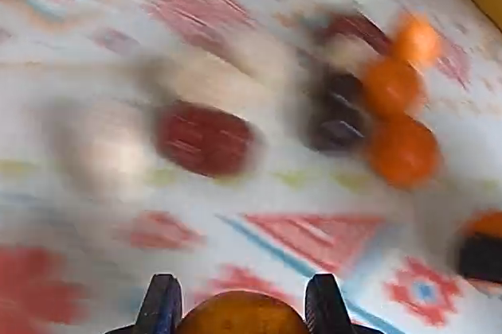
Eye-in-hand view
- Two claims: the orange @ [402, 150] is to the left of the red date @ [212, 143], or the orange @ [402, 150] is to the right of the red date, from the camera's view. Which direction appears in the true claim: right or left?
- right
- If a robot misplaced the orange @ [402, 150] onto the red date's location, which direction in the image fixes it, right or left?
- right
